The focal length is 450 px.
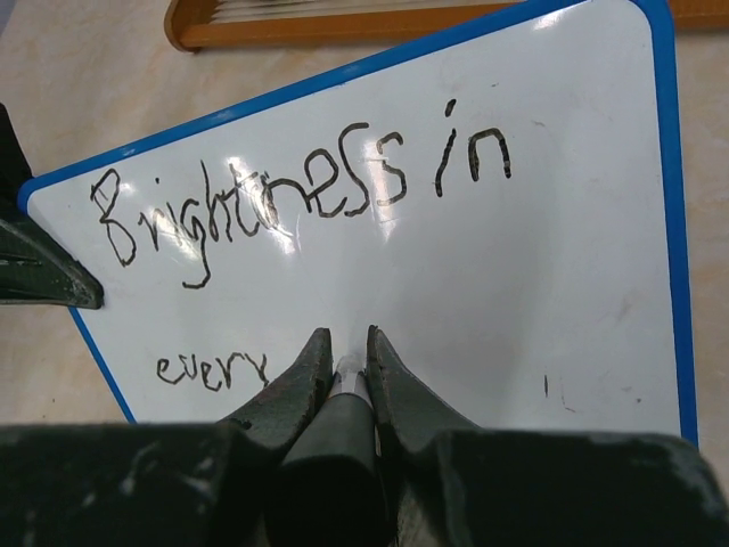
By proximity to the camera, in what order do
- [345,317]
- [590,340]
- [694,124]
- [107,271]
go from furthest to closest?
1. [694,124]
2. [107,271]
3. [345,317]
4. [590,340]

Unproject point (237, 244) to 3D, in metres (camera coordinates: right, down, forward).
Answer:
(-0.059, -0.015, 0.208)

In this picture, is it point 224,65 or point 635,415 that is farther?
point 224,65

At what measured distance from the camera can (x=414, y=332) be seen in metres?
0.200

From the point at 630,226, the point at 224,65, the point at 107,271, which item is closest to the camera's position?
the point at 630,226

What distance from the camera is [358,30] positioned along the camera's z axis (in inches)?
13.92

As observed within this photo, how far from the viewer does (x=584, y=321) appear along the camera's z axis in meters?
0.177

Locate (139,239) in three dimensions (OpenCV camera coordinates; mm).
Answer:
(-113, -19, 223)

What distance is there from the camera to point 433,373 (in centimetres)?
20.5

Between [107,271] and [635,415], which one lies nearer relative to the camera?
[635,415]

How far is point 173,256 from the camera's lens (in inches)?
8.69

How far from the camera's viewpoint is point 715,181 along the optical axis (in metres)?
0.245

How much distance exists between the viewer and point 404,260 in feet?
0.617

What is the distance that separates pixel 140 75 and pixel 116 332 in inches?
14.46

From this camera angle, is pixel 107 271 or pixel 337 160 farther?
pixel 107 271

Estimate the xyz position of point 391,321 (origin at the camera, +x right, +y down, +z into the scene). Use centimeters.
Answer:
(1.2, 2.0, 20.1)

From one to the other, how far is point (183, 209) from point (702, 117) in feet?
0.959

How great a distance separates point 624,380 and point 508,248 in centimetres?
7.4

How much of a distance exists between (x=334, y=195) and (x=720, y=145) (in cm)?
22.7

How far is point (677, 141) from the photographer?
0.478 ft

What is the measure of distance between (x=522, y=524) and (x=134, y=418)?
0.971ft

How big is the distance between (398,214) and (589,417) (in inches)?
4.77

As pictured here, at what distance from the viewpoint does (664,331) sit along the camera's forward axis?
0.559 ft
